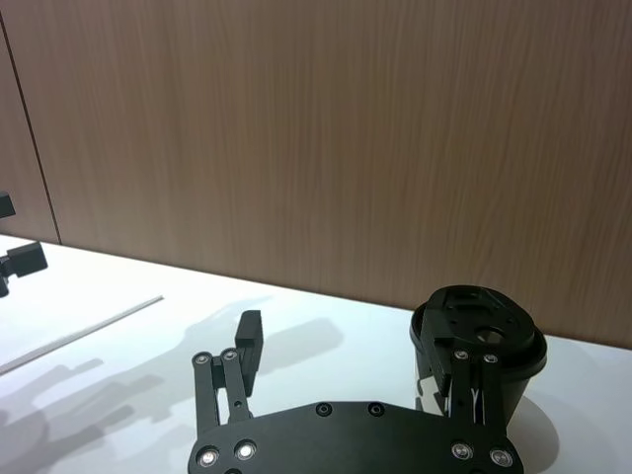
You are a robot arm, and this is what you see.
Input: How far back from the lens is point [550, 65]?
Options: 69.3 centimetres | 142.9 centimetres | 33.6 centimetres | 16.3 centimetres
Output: 33.6 centimetres
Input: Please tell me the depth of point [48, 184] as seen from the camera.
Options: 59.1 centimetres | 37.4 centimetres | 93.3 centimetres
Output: 59.1 centimetres
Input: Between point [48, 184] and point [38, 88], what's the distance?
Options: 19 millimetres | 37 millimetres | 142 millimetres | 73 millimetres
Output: 142 millimetres
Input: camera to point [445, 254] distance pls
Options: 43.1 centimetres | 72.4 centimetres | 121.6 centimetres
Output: 43.1 centimetres
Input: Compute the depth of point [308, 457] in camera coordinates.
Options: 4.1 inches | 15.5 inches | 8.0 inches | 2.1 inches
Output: 4.1 inches
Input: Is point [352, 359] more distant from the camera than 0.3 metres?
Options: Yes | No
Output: Yes
